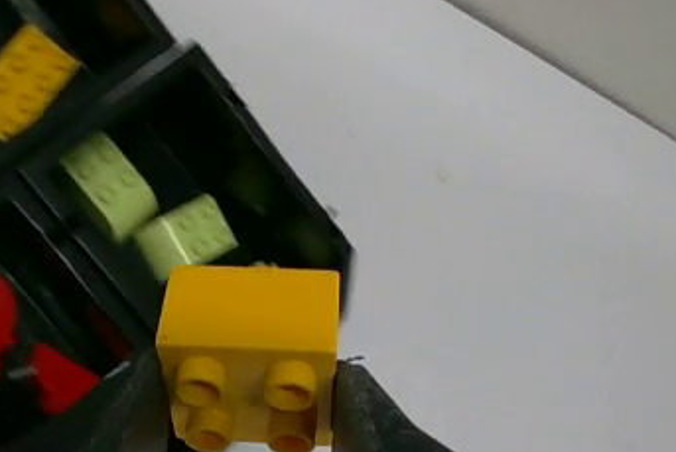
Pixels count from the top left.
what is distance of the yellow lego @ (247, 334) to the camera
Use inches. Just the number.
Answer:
5.3
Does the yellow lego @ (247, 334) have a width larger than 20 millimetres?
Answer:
Yes
